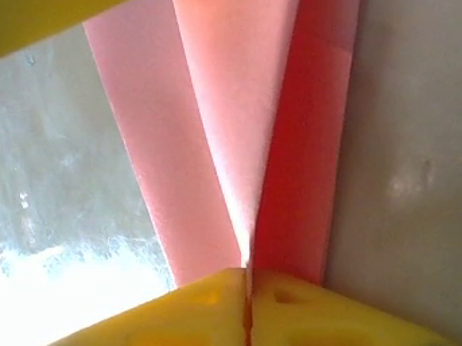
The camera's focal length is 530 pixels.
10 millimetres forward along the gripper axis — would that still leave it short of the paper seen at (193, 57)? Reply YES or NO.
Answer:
YES
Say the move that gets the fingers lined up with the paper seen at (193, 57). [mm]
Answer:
left 11 millimetres, up 36 millimetres
